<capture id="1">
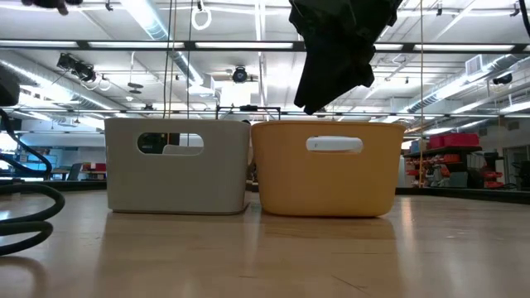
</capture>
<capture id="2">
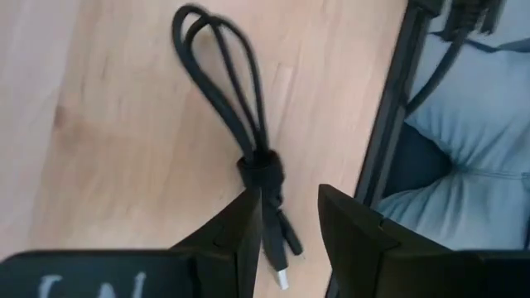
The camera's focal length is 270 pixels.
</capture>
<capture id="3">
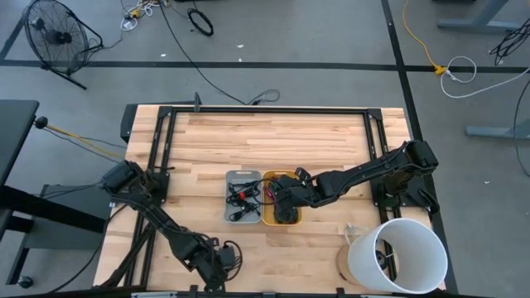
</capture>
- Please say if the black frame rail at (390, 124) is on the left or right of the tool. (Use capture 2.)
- Right
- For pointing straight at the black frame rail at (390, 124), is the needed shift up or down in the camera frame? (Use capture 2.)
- Up
